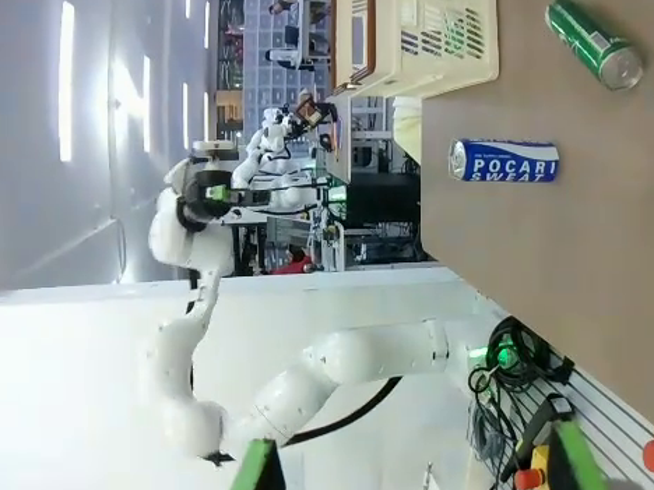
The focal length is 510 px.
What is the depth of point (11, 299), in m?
1.641
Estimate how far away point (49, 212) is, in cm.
220.3
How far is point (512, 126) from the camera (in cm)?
69.8
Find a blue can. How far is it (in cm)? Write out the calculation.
Pixel: (480, 159)
Edge pixels: (503, 180), (504, 139)
Apparent span = sqrt((504 - 503)^2 + (180 - 139)^2) = 41 px
Physical span ≈ 4.9 cm
Distance from the camera = focal length * physical span / apparent span = 510 * 4.9 / 41 = 61.0 cm
